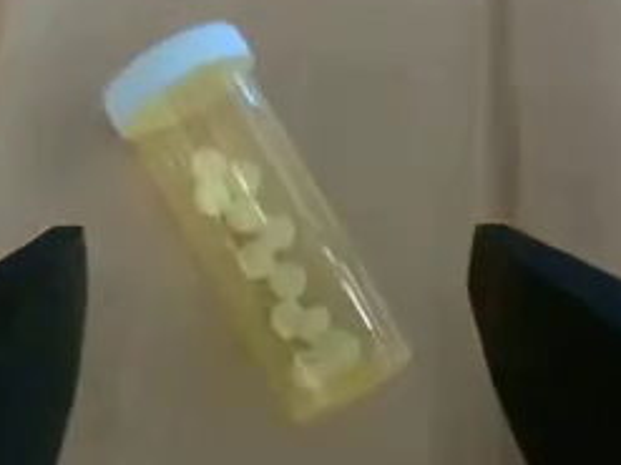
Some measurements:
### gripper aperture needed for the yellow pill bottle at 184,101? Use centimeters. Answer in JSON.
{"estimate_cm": 2.7}

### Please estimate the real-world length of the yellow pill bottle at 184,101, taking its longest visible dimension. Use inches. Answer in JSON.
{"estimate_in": 2.6}

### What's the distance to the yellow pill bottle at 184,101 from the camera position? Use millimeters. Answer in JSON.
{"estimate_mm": 136}

